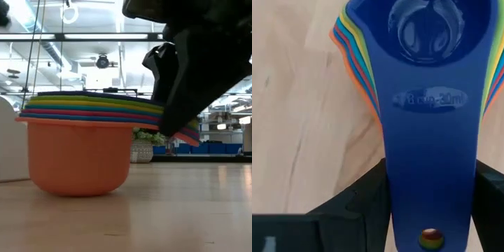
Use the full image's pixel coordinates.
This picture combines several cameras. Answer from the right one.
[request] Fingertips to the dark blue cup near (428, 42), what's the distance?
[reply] 5.8 centimeters
